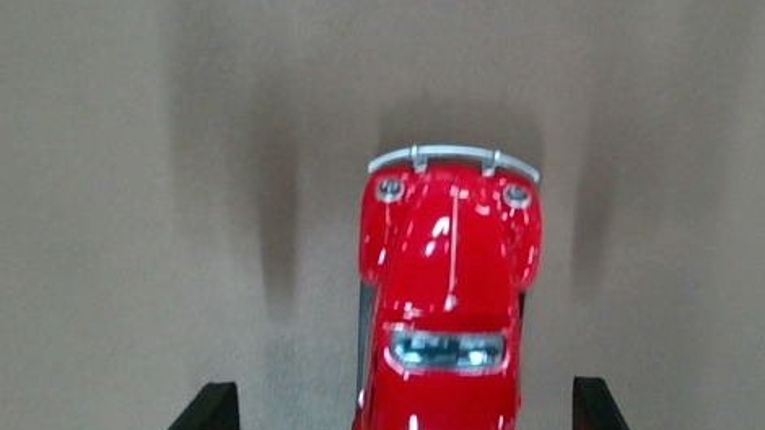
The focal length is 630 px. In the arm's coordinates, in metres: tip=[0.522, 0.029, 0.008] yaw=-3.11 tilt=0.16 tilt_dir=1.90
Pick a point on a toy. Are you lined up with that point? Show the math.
Toy: at (440, 351)
Where the gripper would land: (408, 398)
Offset right in the image ≈ 0.009 m
Offset up in the image ≈ 0.021 m
Image right, in the arm's axes = (cos(yaw), sin(yaw)) = (cos(-3.11), sin(-3.11)) = (-1.000, -0.032)
Image up, in the arm's axes = (-sin(yaw), cos(yaw)) = (0.032, -1.000)
Move = offset right · image right + offset up · image up = 0.009 · (-1.000, -0.032) + 0.021 · (0.032, -1.000) = (-0.008, -0.021) m
Target = tip + move = (0.522, 0.029) + (-0.008, -0.021) = (0.514, 0.008) m
Distance to move = √((-0.008)² + (-0.021)²) = 0.022 m
Lined up (within 0.02 m)? 0.022 ≥ 0.02, so no
